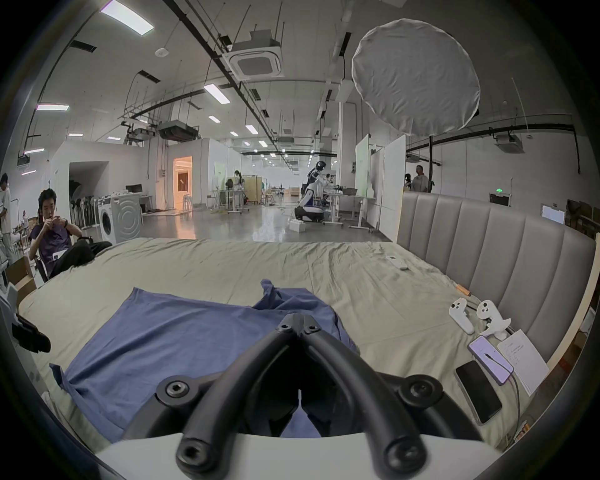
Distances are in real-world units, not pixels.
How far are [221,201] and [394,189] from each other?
590.4 cm

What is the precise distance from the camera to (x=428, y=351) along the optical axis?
0.932 feet

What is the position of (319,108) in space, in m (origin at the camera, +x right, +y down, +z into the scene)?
(0.755, -5.170, 5.707)

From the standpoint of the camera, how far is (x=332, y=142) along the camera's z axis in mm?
6839

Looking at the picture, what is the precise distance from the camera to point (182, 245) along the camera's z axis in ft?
3.01

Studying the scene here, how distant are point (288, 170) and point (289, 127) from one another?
84.04 inches

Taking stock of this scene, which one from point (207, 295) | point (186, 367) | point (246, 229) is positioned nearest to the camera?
point (186, 367)

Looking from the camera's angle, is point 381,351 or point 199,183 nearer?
point 381,351

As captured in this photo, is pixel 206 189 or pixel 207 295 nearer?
pixel 207 295

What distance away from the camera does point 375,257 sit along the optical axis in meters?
0.84

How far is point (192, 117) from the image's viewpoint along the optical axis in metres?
5.15

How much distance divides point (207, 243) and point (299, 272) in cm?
63.1

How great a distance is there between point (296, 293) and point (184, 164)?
320.73 inches

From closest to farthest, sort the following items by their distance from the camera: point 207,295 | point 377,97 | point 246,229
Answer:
point 207,295 → point 377,97 → point 246,229

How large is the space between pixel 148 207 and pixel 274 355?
8.09 meters

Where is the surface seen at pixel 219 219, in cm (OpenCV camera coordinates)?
(-221.6, -57.8, 453.2)

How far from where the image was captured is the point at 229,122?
6158 mm

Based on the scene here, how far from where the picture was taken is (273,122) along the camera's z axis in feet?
22.35

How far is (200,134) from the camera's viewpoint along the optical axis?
6000 mm

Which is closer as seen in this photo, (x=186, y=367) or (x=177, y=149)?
(x=186, y=367)

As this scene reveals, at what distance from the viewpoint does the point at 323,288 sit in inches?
22.62

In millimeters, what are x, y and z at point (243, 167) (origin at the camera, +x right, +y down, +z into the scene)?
(-2454, -3172, 7026)

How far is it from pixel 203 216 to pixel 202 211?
0.96 meters
